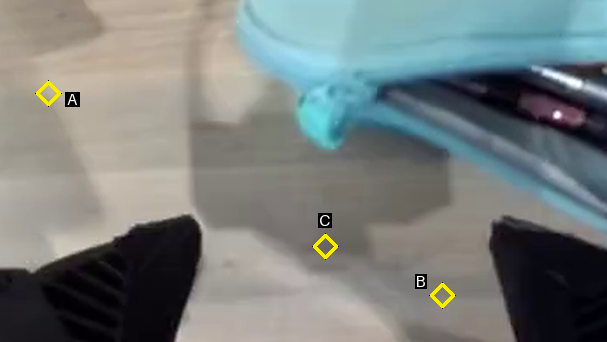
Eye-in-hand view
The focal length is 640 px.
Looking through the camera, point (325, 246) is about 29.2 centimetres away.
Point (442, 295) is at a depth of 29.0 centimetres.
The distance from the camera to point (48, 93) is 29.1 centimetres.
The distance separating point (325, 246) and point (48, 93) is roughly 14.0 centimetres.
